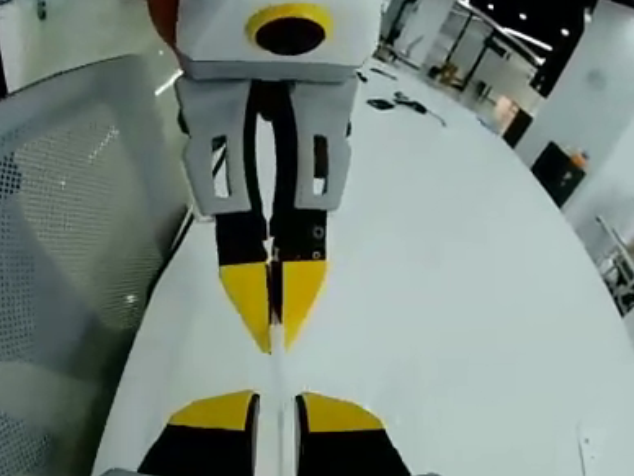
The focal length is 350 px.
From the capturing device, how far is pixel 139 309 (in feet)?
0.822

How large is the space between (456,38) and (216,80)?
7.013 m

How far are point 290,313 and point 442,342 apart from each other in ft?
0.863

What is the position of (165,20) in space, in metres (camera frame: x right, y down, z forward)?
(-0.074, -0.113, 0.139)

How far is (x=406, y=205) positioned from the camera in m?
0.537

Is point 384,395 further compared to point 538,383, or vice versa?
point 538,383

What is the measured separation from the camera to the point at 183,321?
0.251 metres

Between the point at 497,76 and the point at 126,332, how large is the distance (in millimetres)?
7142

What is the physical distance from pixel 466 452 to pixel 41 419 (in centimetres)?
35.7

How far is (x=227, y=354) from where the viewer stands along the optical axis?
249mm

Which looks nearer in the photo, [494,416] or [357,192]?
[494,416]

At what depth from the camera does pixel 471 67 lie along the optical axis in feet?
18.433

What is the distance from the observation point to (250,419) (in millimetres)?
88

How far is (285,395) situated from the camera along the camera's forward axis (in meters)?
0.246

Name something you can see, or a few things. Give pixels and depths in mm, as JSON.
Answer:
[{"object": "table", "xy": [486, 300], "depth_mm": 459}]

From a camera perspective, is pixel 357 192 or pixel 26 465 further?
pixel 357 192

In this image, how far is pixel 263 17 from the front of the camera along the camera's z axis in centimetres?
9.2

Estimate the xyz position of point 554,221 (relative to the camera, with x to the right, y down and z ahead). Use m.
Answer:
(0.840, -0.049, 1.000)
